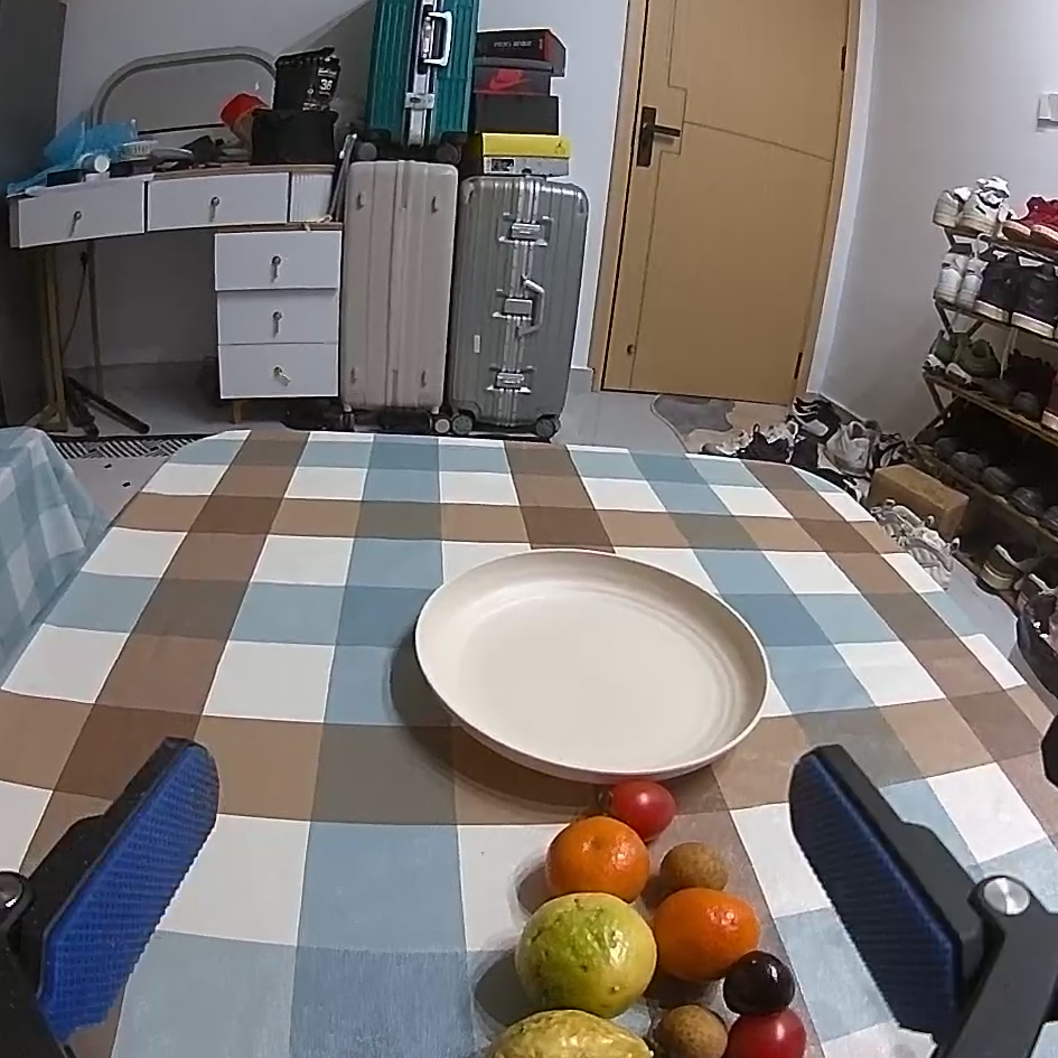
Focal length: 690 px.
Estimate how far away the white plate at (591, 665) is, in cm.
44.1
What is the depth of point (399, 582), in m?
0.53
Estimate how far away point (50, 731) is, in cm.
34.2
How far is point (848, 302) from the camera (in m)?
2.94
